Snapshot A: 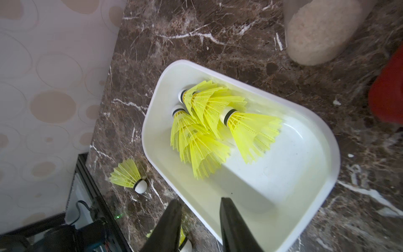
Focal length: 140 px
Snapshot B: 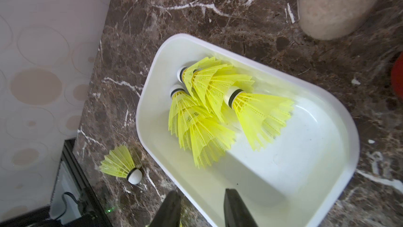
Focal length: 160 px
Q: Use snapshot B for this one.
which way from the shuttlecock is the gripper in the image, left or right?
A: right
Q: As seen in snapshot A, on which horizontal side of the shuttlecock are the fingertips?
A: right
